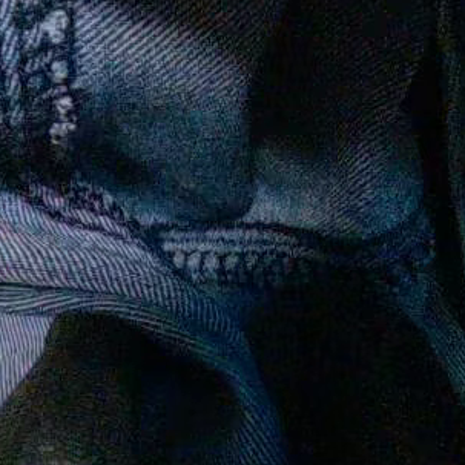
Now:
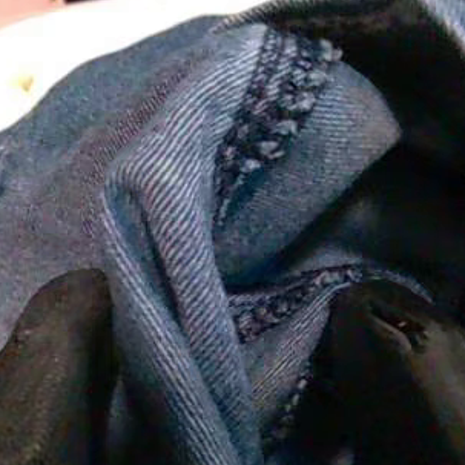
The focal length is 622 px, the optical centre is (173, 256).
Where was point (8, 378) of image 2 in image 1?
on the gripper
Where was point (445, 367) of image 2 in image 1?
on the gripper
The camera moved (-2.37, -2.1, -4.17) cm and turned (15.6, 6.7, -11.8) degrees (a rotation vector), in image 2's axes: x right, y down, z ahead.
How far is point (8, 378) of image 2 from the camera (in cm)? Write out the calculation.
Match in image 1: it moves with the camera, so can't triangulate
Depth ≈ 7.0 cm
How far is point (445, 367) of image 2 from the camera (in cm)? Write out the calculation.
Match in image 1: it moves with the camera, so can't triangulate
Depth ≈ 6.9 cm
